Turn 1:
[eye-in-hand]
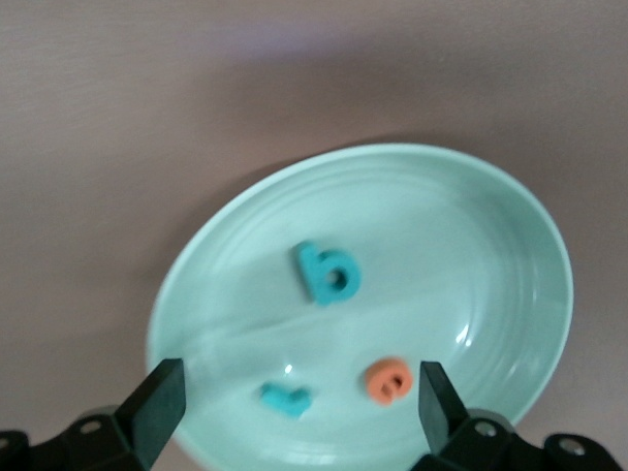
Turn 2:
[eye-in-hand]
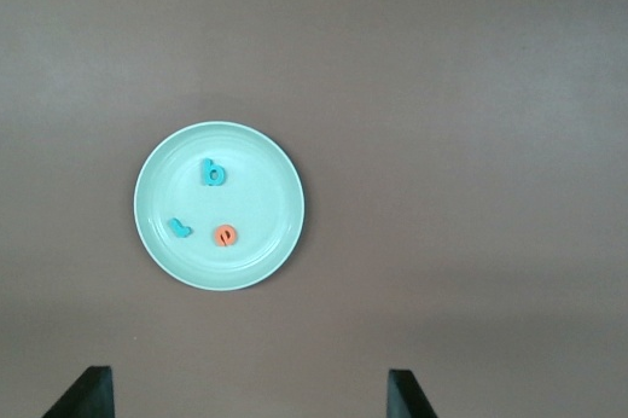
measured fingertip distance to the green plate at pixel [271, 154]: 15.7 inches
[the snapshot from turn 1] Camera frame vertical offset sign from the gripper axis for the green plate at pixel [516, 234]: up
